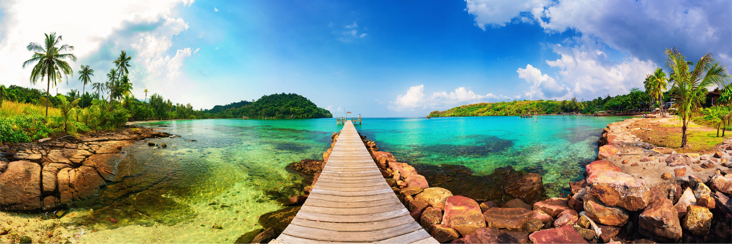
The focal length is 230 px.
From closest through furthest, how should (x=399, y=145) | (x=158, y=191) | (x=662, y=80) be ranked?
(x=158, y=191)
(x=399, y=145)
(x=662, y=80)

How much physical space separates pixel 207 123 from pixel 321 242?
3140 inches

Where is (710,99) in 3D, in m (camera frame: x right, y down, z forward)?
(52.76, -3.40, 34.97)

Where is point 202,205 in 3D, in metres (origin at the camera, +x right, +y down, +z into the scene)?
(-4.65, 2.39, 6.52)

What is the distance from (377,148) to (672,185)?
13.1 m

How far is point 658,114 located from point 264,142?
7059cm

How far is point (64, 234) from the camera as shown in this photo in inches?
181

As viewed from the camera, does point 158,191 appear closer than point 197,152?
Yes

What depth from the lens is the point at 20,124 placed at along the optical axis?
33.4 ft

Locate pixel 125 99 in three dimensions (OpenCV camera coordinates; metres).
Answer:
(-49.60, -4.73, 47.06)

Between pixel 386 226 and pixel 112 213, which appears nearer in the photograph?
pixel 386 226

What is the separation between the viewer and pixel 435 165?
11.5 metres

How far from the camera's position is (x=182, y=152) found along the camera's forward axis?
14422 mm

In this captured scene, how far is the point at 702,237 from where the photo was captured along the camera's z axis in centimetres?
383

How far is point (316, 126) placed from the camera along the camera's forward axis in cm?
5291

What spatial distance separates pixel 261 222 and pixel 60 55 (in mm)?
24259

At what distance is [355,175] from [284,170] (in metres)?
4.86

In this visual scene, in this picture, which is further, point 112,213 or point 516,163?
point 516,163

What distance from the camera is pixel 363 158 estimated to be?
9.31 metres

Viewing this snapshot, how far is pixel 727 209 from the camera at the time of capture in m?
3.75

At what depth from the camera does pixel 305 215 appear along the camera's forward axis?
4438mm

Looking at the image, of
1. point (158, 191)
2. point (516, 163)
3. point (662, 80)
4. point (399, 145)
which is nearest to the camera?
point (158, 191)

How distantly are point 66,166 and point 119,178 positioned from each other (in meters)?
1.34
